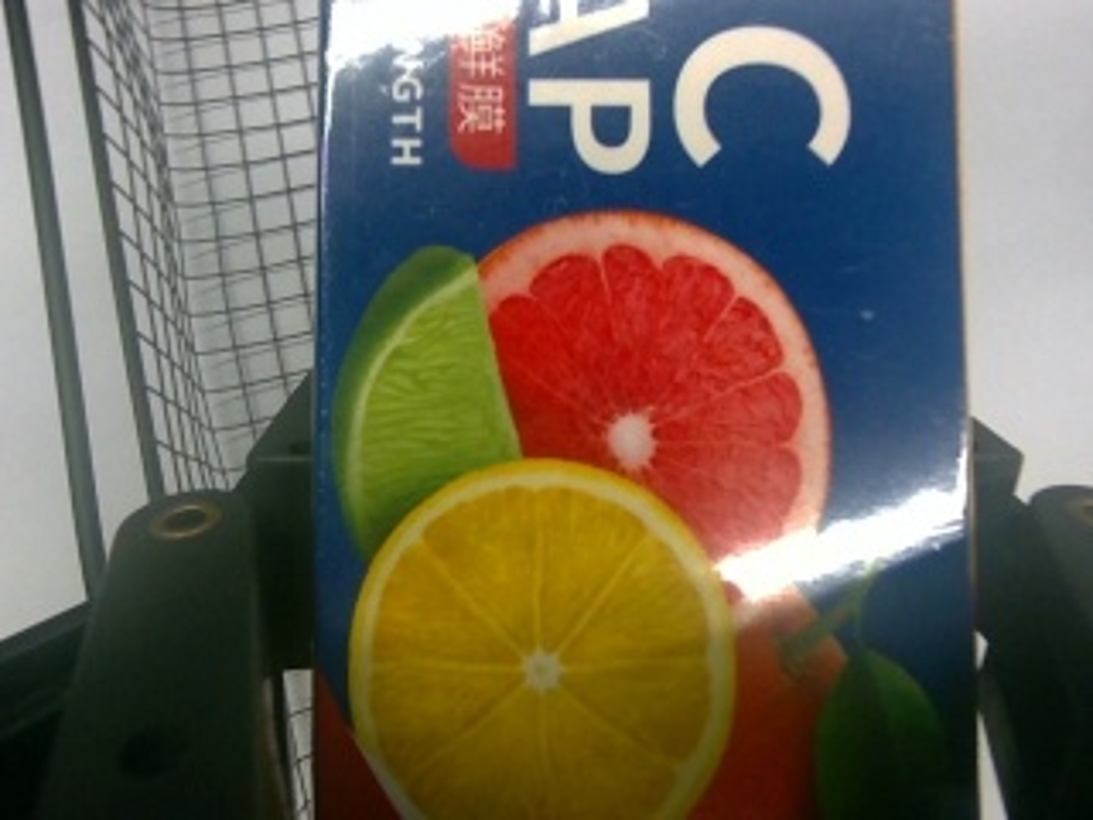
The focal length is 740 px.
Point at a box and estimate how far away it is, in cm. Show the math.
Location: (643, 620)
Endpoints: (319, 408), (964, 408)
Apparent span = 964 - 319 = 645 px
Real span ≈ 6.0 cm
Distance from the camera = focal length · real span / apparent span = 740 · 6.0 / 645 = 6.9 cm
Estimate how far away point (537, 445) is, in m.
0.068
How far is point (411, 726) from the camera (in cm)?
6.7
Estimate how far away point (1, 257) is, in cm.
24.6
